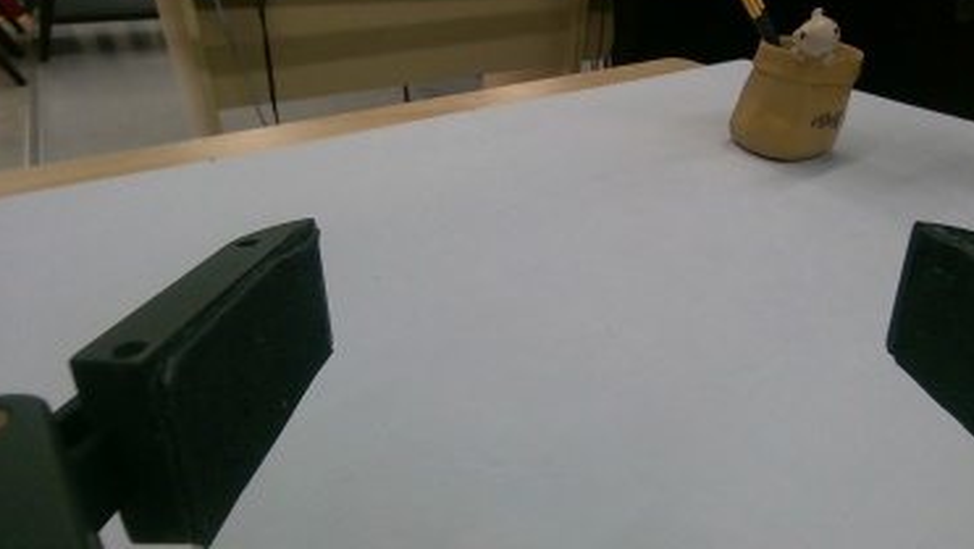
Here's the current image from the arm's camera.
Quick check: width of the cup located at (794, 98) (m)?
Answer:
~0.074m.
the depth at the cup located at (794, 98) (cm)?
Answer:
~40.3cm.
